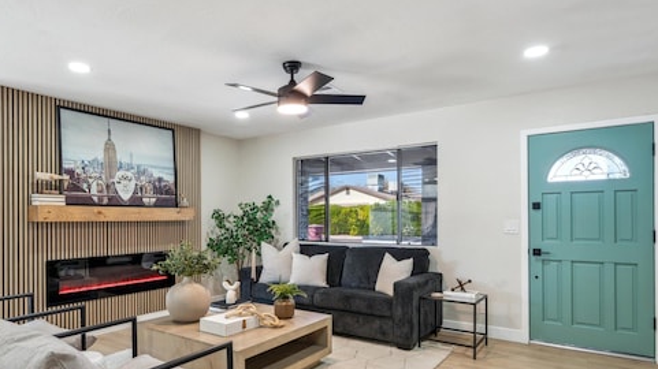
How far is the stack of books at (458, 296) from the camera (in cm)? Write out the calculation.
Edges: (441, 294), (480, 297)
Real span ≈ 37.0 cm
Span in pixels = √((480 − 441)² + (297 − 294)²) = 39 px
Focal length ≈ 420 px
Distance = focal length × real span / span in pixels = 420 × 37.0 / 39 = 398.5 cm
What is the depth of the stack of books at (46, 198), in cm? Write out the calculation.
Edges: (30, 199), (65, 199)
Real span ≈ 34.9 cm
Span in pixels = 65 − 30 = 35 px
Distance = focal length × real span / span in pixels = 420 × 34.9 / 35 = 418.8 cm
